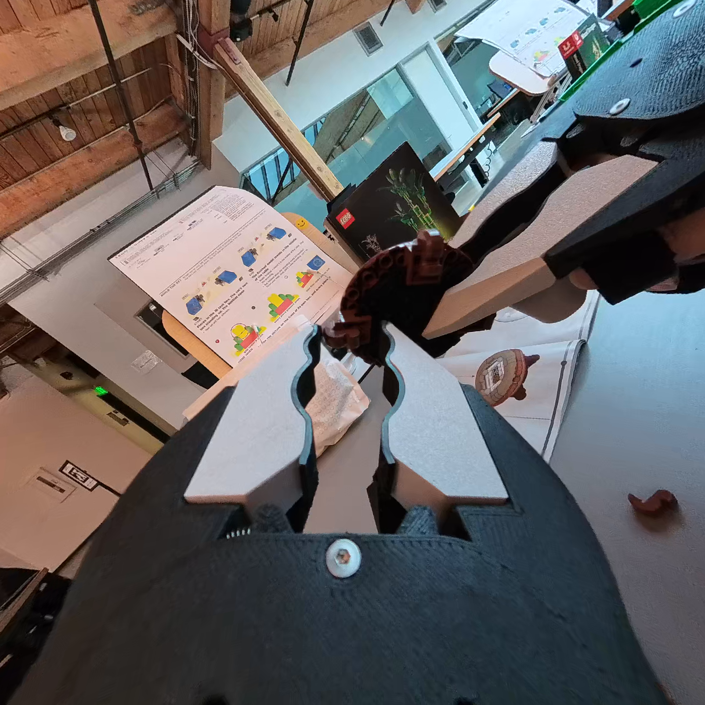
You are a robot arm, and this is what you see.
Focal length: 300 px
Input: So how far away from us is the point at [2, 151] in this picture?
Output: 2.66 m
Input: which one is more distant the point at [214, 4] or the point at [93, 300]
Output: the point at [93, 300]
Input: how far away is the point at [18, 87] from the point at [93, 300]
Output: 2.20 m
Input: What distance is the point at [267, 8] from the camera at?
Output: 3.61 m
